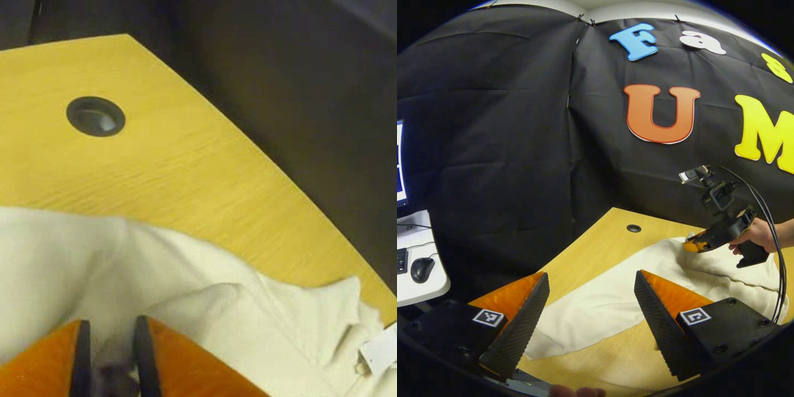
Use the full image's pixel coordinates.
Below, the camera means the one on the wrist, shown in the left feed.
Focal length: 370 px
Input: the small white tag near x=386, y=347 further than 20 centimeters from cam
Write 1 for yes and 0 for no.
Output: 1
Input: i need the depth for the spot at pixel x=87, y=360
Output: about 10.9 centimeters
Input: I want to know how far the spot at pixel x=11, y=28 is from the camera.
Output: about 52.3 centimeters
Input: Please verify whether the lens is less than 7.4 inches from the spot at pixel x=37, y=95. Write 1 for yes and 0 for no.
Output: 0
